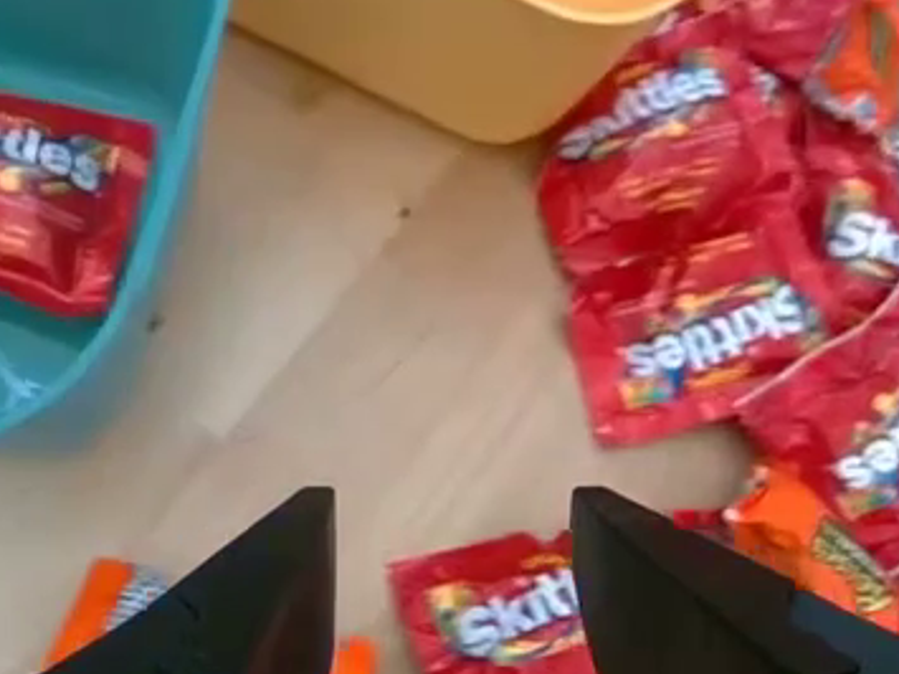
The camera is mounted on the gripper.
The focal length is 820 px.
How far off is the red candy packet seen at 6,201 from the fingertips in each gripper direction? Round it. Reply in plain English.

That's 11 cm left, 3 cm up and 13 cm forward.

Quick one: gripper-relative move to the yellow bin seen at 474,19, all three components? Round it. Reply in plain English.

Looks like 1 cm right, 7 cm up and 13 cm forward.

